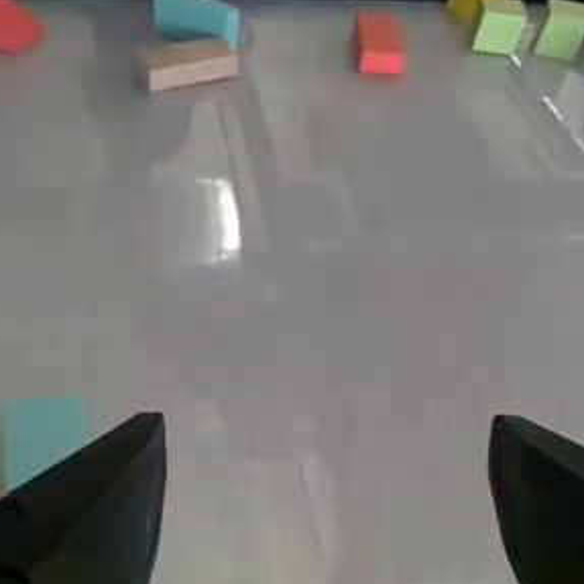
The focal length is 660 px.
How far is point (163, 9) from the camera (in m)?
0.454
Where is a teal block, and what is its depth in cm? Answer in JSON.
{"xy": [194, 17], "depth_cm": 44.7}
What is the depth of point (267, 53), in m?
0.465
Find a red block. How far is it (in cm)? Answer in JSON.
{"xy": [5, 25], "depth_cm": 42.9}
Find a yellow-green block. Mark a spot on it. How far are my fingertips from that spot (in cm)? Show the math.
Where the fingertips would meet: pixel (322, 451), depth ~ 10.9 cm
Yellow-green block: pixel (501, 15), depth ~ 47.2 cm
Ahead = object depth - fingertip depth = 47.2 - 10.9 = 36.3 cm
Right of the fingertips ~ 16.4 cm
Down from the fingertips ~ -25.1 cm
Distance = sqrt(ahead**2 + right**2 + down**2) = sqrt(36.3**2 + 16.4**2 + (-25.1)**2) = 47.1 cm
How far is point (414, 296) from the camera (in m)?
0.323
